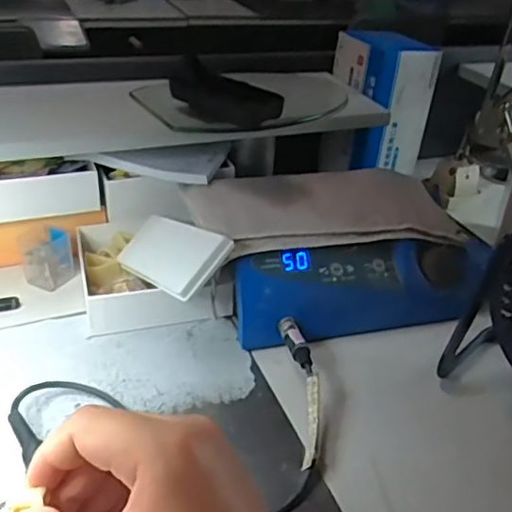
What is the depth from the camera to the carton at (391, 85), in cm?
70.9
